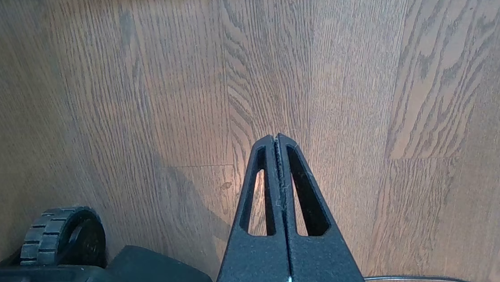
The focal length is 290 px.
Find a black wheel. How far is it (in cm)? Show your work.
Position in the image: (64, 240)
Opposite edges: (26, 235), (104, 236)
Size in the image = √((104 - 26)² + (236 - 235)²) = 78 px
Real size ≈ 12.0 cm
Distance from the camera = focal length × real size / size in the image = 290 × 12.0 / 78 = 44.6 cm
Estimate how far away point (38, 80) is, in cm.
43.6
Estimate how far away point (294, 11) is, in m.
0.39
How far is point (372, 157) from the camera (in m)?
0.47
